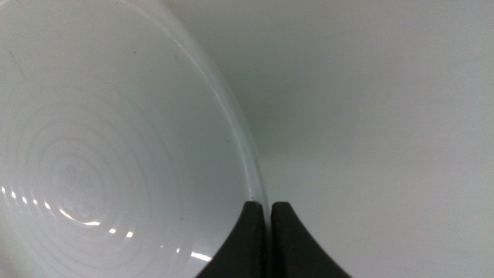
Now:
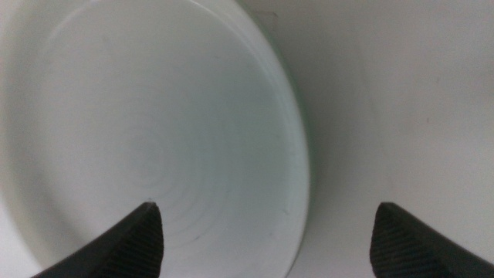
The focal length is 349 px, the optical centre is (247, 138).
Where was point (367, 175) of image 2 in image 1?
[267, 151]
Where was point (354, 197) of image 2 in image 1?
[261, 167]
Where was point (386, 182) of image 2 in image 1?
[280, 154]
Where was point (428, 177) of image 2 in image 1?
[304, 146]
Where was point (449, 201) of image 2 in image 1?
[320, 161]
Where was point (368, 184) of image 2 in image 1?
[269, 157]
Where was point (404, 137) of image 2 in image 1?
[287, 121]
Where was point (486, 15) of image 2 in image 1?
[325, 34]
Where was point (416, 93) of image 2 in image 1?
[290, 90]
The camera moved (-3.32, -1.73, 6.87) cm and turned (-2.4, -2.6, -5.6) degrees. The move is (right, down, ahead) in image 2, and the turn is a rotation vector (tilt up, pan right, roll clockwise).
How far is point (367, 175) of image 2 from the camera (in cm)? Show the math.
Match in image 1: (267, 151)
Lens distortion: small
With the camera's turn undone = (267, 151) rotated by (2.4, 2.6, 5.6) degrees = (282, 139)
Parallax in x = 282 - 367 = -85 px
Pixels from centre = 282 - 247 = 35 px
Depth = (focal length · move right - pixels from centre · move ahead) / parallax = (349 · (-3.32) - 35 · 6.87) / (-85) = (-1158.68 - 240.45) / (-85) = -1399.13 / (-85) = 16.5 cm
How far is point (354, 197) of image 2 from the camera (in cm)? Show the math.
Match in image 1: (261, 167)
Lens distortion: small
With the camera's turn undone = (261, 167) rotated by (2.4, 2.6, 5.6) degrees = (275, 154)
Parallax in x = 275 - 354 = -79 px
Pixels from centre = 275 - 247 = 28 px
Depth = (focal length · move right - pixels from centre · move ahead) / parallax = (349 · (-3.32) - 28 · 6.87) / (-79) = (-1158.68 - 192.36) / (-79) = -1351.04 / (-79) = 17.1 cm
